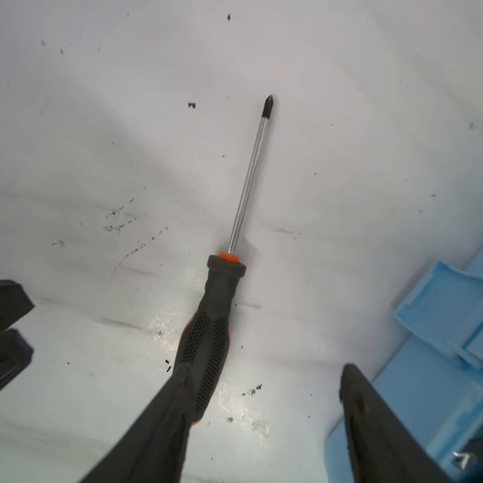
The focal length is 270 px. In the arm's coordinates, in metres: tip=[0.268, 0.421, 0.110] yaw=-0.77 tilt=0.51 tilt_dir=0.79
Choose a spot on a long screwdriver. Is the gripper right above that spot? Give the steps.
Long screwdriver: pixel (204, 343)
Where the gripper would land: (261, 312)
Gap right in the picture: about -0.033 m
Gap up in the picture: about -0.009 m
Picture right, in the arm's axes = (cos(yaw), sin(yaw)) = (cos(-0.77), sin(-0.77)) = (0.718, -0.696)
Picture up, in the arm's axes = (-sin(yaw), cos(yaw)) = (0.696, 0.718)
Move = gap right * picture right + gap up * picture up = -0.033 * (0.718, -0.696) + (-0.009) * (0.696, 0.718) = (-0.030, 0.017) m
New position = tip + move = (0.268, 0.421) + (-0.030, 0.017) = (0.238, 0.438) m
Length of the move = sqrt((-0.030)^2 + 0.017^2) = 0.034 m
Lined up (within 0.02 m)? 0.034 >= 0.02, so no
